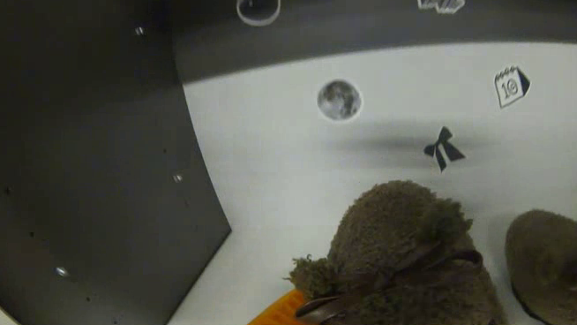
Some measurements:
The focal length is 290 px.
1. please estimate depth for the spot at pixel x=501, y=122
0.206m
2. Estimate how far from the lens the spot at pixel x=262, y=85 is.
0.244m
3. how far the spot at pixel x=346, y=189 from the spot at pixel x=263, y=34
0.183m
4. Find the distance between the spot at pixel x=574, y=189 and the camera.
0.204m
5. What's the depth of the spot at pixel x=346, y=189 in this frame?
0.270m
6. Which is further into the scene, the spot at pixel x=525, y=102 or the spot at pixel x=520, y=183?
the spot at pixel x=520, y=183
